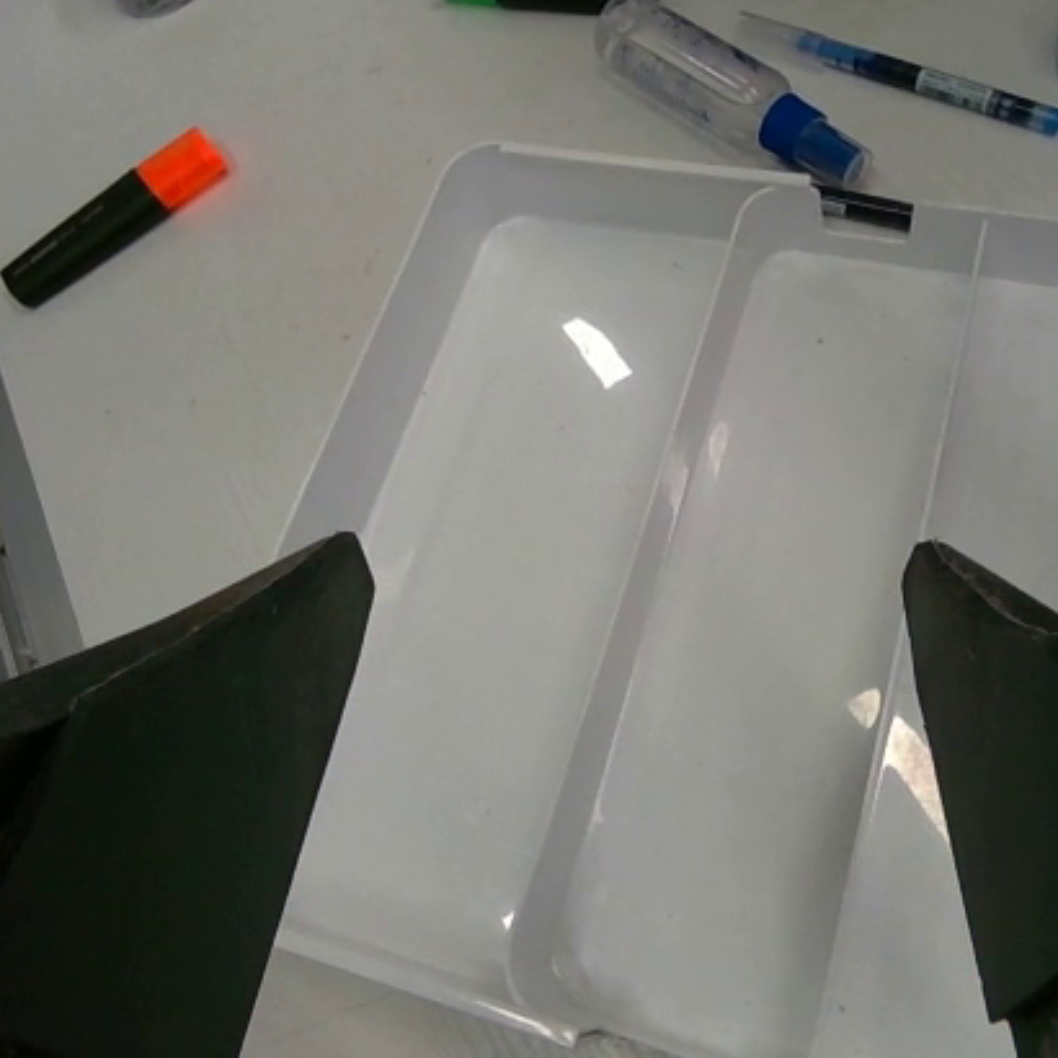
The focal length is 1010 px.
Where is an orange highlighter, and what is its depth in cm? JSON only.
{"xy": [192, 166], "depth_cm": 43.9}
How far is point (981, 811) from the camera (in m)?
0.116
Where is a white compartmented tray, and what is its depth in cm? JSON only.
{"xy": [656, 427], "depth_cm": 35.7}
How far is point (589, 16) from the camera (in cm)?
45.5
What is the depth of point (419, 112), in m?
0.447
